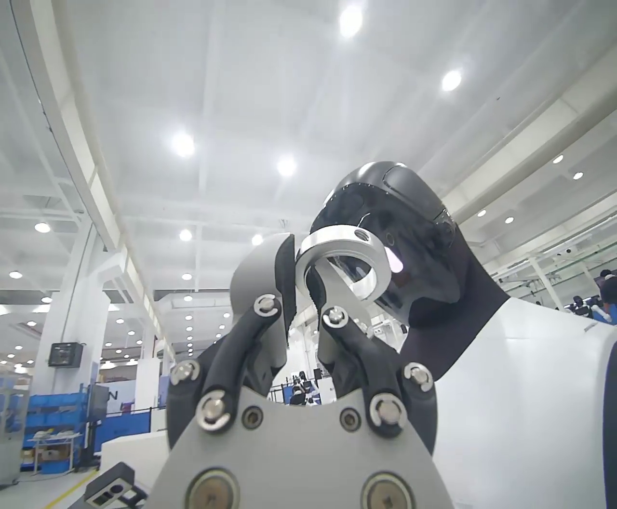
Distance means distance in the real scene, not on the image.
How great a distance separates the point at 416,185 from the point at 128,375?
898.0 centimetres

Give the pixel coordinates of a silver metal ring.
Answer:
[342,262]

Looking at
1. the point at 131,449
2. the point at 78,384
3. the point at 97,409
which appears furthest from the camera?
the point at 97,409

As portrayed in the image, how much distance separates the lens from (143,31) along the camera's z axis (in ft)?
10.216

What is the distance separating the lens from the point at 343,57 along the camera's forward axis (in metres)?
3.737

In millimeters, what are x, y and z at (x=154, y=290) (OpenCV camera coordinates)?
(-4894, 1104, 7551)

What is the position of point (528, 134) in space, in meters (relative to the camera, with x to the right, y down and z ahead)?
(4.874, -2.638, 4.519)

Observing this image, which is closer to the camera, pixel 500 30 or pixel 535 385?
pixel 535 385

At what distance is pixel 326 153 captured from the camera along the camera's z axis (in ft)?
16.370

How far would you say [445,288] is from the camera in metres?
0.277

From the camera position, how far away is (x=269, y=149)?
4.767 m

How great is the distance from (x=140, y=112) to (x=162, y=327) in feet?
21.972

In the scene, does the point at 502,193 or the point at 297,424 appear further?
the point at 502,193

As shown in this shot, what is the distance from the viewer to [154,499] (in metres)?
0.044

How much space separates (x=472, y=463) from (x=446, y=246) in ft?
0.698

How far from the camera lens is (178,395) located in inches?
2.63

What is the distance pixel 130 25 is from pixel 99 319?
5.657 metres

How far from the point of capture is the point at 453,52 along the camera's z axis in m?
3.746
